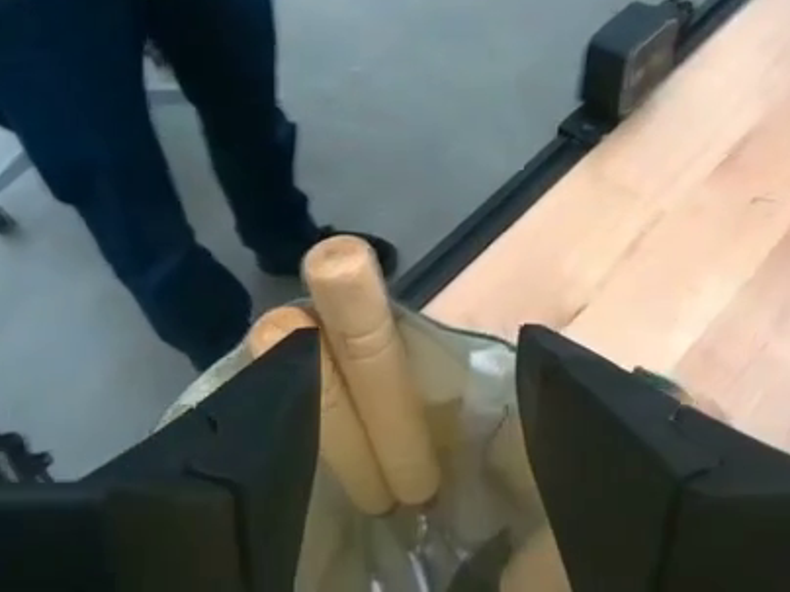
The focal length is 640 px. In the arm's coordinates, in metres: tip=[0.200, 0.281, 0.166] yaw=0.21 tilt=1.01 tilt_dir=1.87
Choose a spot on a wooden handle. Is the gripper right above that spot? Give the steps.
Wooden handle: at (372, 380)
Spot straight below the gripper: (437, 444)
Offset right in the image ≈ -0.013 m
Offset up in the image ≈ 0.011 m
Image right, in the arm's axes = (cos(yaw), sin(yaw)) = (cos(0.21), sin(0.21)) = (0.978, 0.208)
Image up, in the arm's axes = (-sin(yaw), cos(yaw)) = (-0.208, 0.978)
Move = offset right · image right + offset up · image up = -0.013 · (0.978, 0.208) + 0.011 · (-0.208, 0.978) = (-0.015, 0.008) m
New position = tip + move = (0.200, 0.281) + (-0.015, 0.008) = (0.185, 0.289) m
Length of the move = √((-0.015)² + 0.008²) = 0.017 m
Lined up (within 0.02 m)? 0.017 < 0.02, so yes
